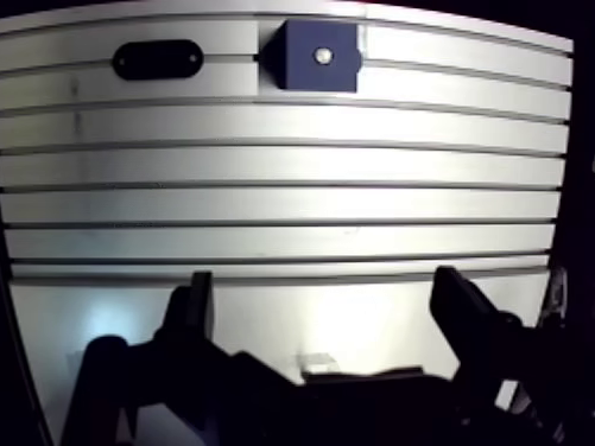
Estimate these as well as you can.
I'd like the distance from the camera to pixel (421,71). I need it in centimeters. Format: JSON
=> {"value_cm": 52.9}
Give me the depth of pixel (535,69). I need it in centimeters. Format: JSON
=> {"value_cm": 54.6}
From the camera, how far is the slotted table @ (278,202) (centimeters)? Format: JSON
=> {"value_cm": 55.5}
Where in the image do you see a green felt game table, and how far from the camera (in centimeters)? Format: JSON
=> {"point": null, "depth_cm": null}
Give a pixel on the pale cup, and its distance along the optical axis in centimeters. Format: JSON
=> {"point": null, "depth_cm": null}
Where in the image can you see the low black oblong holder? Format: JSON
=> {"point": [158, 58]}
Where in the image do you see the blue block, and how far from the camera (in centimeters)? Format: JSON
=> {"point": [317, 56], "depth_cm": 44.3}
